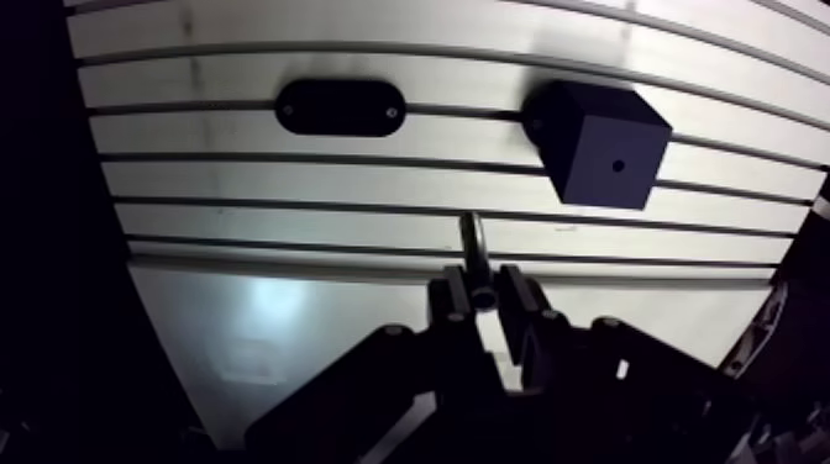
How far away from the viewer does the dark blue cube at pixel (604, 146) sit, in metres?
approximately 0.308 metres
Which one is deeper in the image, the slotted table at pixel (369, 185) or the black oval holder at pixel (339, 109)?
the slotted table
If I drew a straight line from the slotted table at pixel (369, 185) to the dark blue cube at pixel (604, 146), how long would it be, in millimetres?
approximately 203 millimetres
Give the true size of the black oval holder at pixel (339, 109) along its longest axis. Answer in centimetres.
approximately 10.5 centimetres
